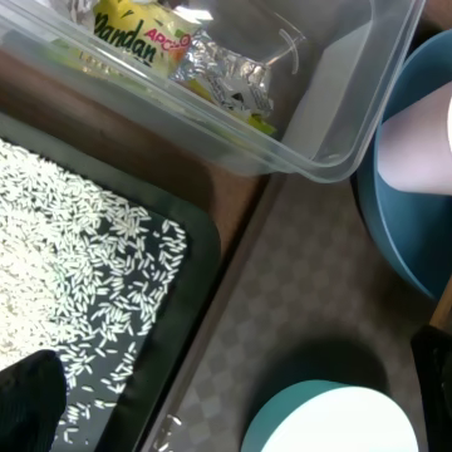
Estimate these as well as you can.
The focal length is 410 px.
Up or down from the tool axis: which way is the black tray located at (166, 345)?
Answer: To aim directly at the black tray located at (166, 345), the end effector must shift, in its own frame, down.
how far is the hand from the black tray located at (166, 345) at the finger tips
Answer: The Euclidean distance from the gripper fingertips to the black tray located at (166, 345) is 16.5 cm.
